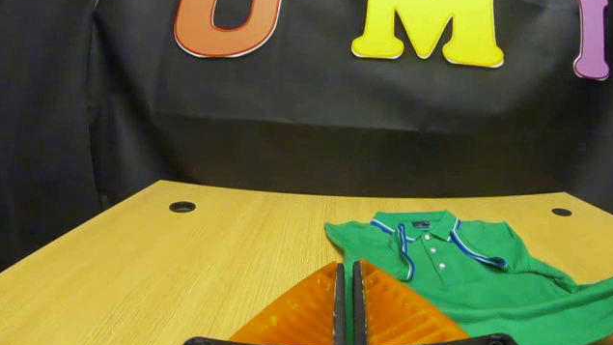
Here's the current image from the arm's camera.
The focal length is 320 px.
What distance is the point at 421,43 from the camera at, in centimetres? About 54.5 cm.
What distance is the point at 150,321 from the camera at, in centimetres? About 26.2 cm.
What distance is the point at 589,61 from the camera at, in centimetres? About 45.4 cm.
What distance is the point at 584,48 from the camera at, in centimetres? About 44.9 cm.
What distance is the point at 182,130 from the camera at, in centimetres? About 65.5 cm.
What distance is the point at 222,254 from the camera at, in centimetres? About 41.0 cm.
